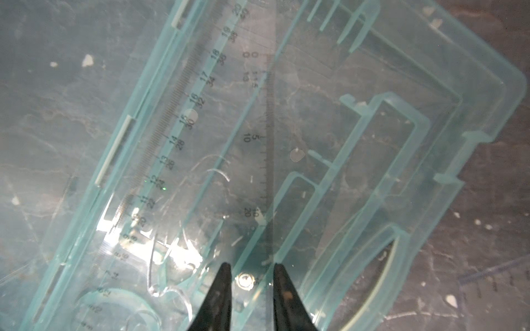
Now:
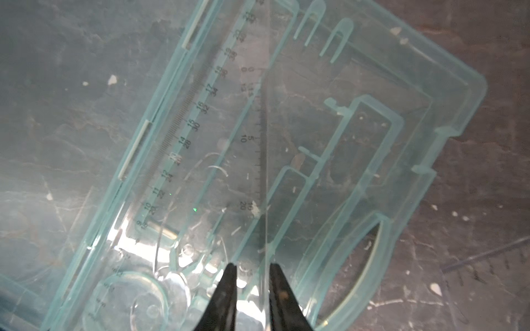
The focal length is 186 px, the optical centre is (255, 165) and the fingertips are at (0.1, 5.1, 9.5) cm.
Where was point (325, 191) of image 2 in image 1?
[339, 197]
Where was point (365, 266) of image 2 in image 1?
[379, 278]
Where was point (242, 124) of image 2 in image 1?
[246, 119]
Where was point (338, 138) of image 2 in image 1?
[355, 139]
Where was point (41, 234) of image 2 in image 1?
[7, 244]
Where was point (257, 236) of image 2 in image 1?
[261, 246]
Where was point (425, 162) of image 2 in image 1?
[451, 170]
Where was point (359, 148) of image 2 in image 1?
[379, 149]
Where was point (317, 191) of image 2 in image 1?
[330, 196]
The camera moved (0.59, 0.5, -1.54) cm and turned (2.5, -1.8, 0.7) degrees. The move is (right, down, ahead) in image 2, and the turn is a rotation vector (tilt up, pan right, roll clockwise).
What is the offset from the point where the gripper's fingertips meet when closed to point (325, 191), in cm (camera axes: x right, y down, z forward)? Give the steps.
Same point in image 1: (339, 197)
Lens distortion: small
Corrected for the turn = (339, 197) rotated by (-2.5, 1.8, -0.7) degrees = (347, 205)
Disparity in x = 347 − 325 = 22 px
Pixels from centre = 347 − 255 = 92 px
Depth = (focal length × move right − pixels from centre × move ahead) ÷ disparity = (186 × 0.59 − 92 × (-1.54)) ÷ 22 = (109.74 − (-141.68)) ÷ 22 = 251.42 ÷ 22 = 11.4 cm
Right of the camera = (x − centre x) × depth ÷ focal length = (325 − 255) × 11.4 ÷ 186 = 4.3 cm
Down from the camera = (y − centre y) × depth ÷ focal length = (191 − 165) × 11.4 ÷ 186 = 1.6 cm
Offset = (right, down, depth) − fingertips = (4.3, 1.6, 11.4) − (0.1, 5.1, 9.5) = (4.2, -3.5, 1.9) cm
Between the fingers? no
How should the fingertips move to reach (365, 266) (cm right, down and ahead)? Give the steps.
Same point in image 1: (379, 278)
Lens distortion: small
Corrected for the turn = (379, 278) rotated by (-2.5, 1.8, -0.7) degrees = (393, 290)
Disparity in x = 393 − 365 = 28 px
Pixels from centre = 393 − 255 = 138 px
Depth = (focal length × move right − pixels from centre × move ahead) ÷ disparity = (186 × 0.59 − 138 × (-1.54)) ÷ 28 = (109.74 − (-212.52)) ÷ 28 = 322.26 ÷ 28 = 11.5 cm
Right of the camera ≈ 6.8 cm
Down from the camera ≈ 5.9 cm
Offset = (right, down, depth) − fingertips = (6.8, 5.9, 11.5) − (0.1, 5.1, 9.5) = (6.7, 0.8, 2.0) cm
Between the fingers? no
